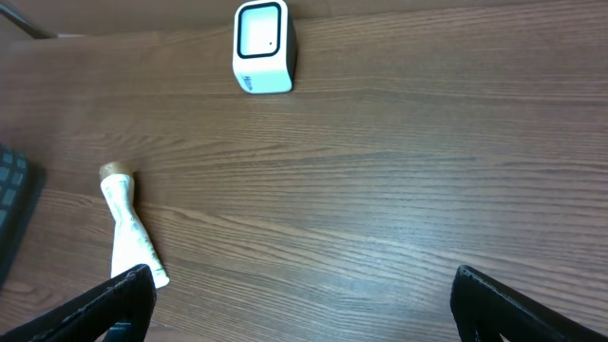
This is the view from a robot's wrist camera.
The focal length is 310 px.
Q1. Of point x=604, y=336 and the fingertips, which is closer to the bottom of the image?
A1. point x=604, y=336

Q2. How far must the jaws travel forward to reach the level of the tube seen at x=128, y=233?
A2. about 29.1 cm

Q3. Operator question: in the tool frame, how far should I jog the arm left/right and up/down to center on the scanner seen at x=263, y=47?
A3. left by 6.0 cm; up by 4.6 cm

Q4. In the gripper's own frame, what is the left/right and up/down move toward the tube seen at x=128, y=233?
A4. left by 25.1 cm; down by 19.6 cm

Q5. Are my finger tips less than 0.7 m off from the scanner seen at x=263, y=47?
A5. yes

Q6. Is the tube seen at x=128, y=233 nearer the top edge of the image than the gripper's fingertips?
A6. yes

